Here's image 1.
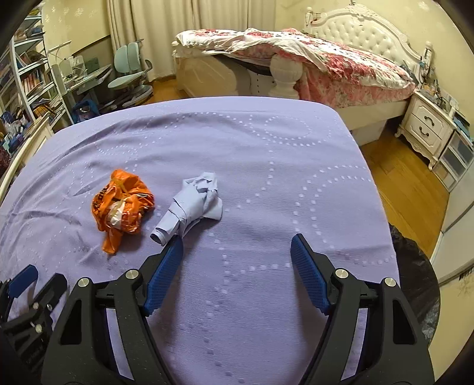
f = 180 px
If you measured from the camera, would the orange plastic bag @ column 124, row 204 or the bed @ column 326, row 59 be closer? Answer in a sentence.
Comparing the orange plastic bag @ column 124, row 204 with the bed @ column 326, row 59, the nearer to the camera is the orange plastic bag.
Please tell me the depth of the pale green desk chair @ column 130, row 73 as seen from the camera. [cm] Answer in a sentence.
The distance between the camera and the pale green desk chair @ column 130, row 73 comes out to 160.1 centimeters.
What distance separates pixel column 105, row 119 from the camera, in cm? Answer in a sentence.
From where the picture was taken, pixel column 105, row 119 is about 27.9 centimeters away.
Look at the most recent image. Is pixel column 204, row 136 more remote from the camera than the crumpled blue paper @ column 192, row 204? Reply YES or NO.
YES
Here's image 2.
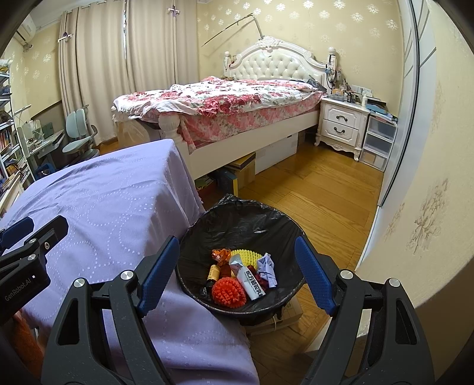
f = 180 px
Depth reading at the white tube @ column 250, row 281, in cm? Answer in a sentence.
The distance from the camera to the white tube @ column 250, row 281 is 30.4 centimeters.
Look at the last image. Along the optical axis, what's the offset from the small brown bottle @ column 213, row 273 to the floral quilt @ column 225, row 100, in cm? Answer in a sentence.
The floral quilt @ column 225, row 100 is more remote from the camera than the small brown bottle @ column 213, row 273 by 49.2 centimeters.
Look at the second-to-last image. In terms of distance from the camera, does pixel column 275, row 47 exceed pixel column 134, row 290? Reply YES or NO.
YES
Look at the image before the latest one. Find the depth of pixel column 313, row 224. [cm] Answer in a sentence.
The depth of pixel column 313, row 224 is 12.5 centimeters.
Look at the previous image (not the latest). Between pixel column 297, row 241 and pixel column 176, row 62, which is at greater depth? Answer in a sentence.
When pixel column 297, row 241 and pixel column 176, row 62 are compared by camera distance, the farther is pixel column 176, row 62.
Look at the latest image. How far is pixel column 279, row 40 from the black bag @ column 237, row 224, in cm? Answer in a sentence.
In the real scene, pixel column 279, row 40 and the black bag @ column 237, row 224 are separated by 253.1 centimeters, point to point.
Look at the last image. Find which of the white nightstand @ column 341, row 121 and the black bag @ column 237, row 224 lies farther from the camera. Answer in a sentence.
Of the white nightstand @ column 341, row 121 and the black bag @ column 237, row 224, the more distant from the viewpoint is the white nightstand.
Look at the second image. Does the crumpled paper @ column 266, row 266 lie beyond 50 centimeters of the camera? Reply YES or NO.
NO
